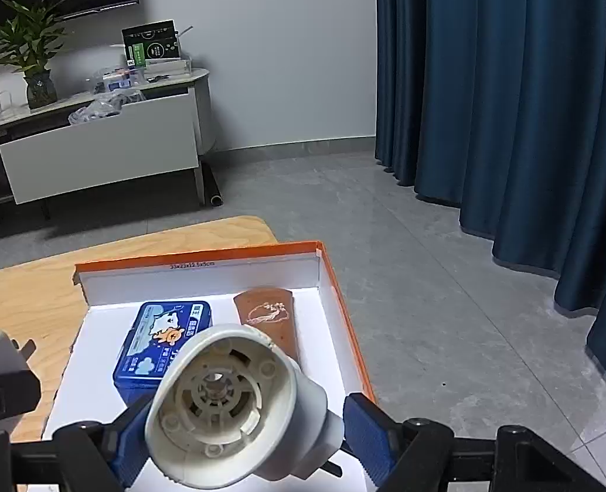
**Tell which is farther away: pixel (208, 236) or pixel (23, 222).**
Pixel (23, 222)

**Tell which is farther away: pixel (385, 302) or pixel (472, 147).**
Pixel (472, 147)

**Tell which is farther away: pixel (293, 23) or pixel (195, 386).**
Pixel (293, 23)

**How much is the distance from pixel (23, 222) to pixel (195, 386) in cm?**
170.0 cm

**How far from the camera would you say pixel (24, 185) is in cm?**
114.0 cm

